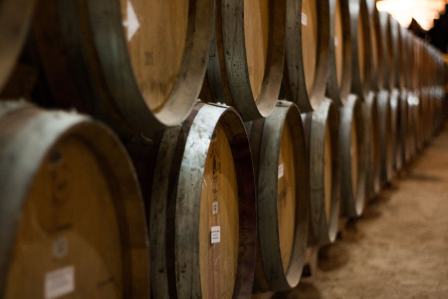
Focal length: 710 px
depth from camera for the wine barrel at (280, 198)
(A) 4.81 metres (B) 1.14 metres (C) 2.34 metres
C
